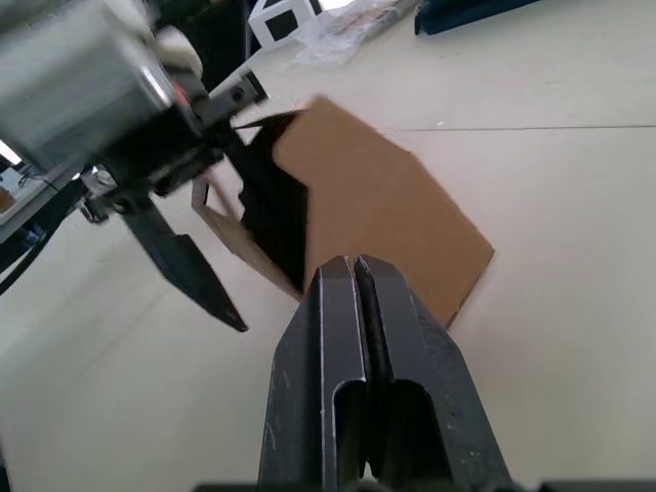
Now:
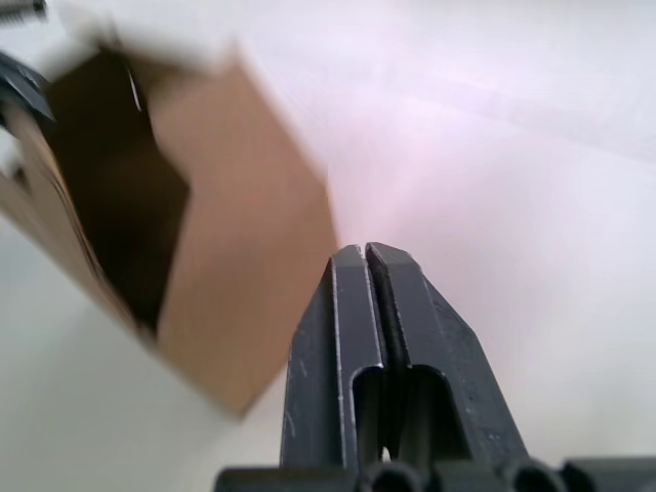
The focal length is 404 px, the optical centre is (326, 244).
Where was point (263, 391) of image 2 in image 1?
hidden
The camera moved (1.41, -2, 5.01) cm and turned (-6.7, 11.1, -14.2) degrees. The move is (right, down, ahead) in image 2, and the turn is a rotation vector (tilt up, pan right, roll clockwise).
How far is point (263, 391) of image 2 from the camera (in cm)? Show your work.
In image 1: hidden, so can't triangulate
Depth by eye ≈ 16.4 cm
